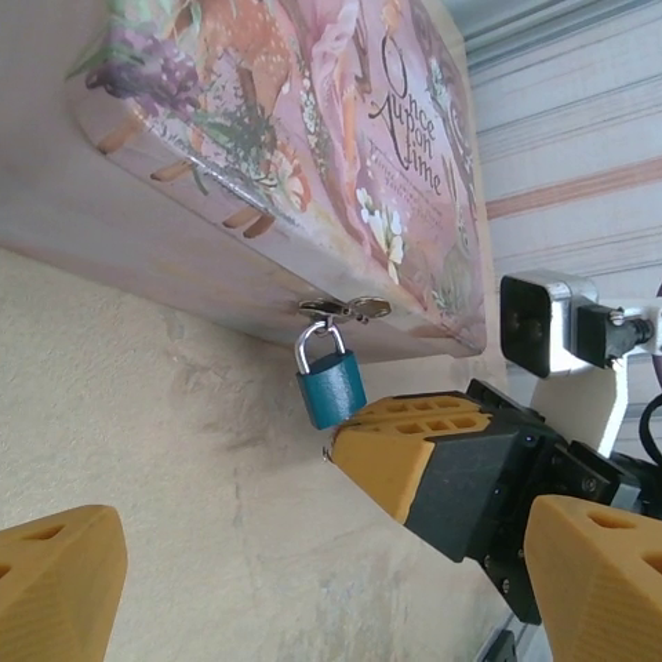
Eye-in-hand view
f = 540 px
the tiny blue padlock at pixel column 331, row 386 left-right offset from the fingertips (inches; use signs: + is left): -0.2
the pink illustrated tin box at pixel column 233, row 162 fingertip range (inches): 3.2
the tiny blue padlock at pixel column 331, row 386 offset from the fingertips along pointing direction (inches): 4.2
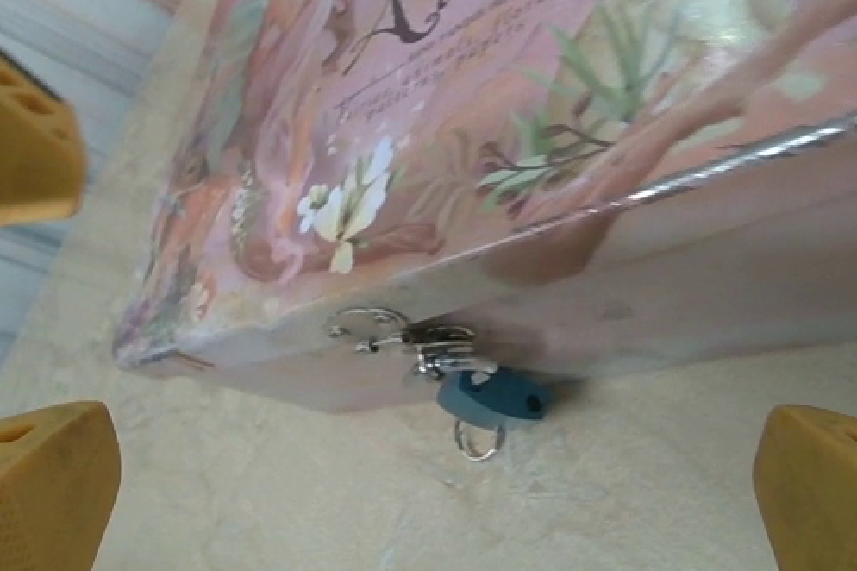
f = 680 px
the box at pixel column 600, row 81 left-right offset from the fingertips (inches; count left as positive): -1.0
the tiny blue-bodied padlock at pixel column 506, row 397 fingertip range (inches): 3.6
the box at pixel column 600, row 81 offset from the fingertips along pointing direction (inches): 1.5
